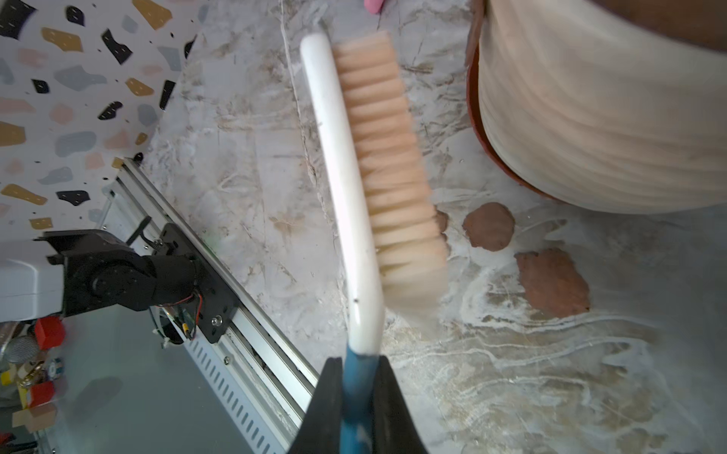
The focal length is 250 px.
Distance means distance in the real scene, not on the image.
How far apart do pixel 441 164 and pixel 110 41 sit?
22.51 inches

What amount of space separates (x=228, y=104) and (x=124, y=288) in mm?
277

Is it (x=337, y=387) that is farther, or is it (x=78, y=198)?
(x=78, y=198)

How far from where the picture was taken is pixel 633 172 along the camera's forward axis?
0.379 ft

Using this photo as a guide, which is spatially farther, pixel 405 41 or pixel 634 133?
pixel 405 41

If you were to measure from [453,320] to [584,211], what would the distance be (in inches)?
5.43

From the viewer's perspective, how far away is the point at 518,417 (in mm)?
211

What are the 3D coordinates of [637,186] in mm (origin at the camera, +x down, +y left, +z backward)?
(-18, -136, -123)

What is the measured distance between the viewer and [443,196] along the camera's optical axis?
255mm

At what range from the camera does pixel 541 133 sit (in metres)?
0.133

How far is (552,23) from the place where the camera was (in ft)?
0.290

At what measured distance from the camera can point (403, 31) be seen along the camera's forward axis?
29.2 cm

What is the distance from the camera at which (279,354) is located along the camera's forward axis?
0.315 meters

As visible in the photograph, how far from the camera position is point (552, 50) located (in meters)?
0.095

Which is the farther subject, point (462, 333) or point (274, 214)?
point (274, 214)

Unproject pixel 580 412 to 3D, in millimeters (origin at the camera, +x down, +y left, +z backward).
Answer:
(135, -171, -196)

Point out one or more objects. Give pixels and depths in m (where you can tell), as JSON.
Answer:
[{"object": "white scrub brush", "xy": [346, 176]}, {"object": "pot wall", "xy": [590, 118], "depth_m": 0.104}]

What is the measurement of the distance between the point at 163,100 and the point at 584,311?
715 millimetres
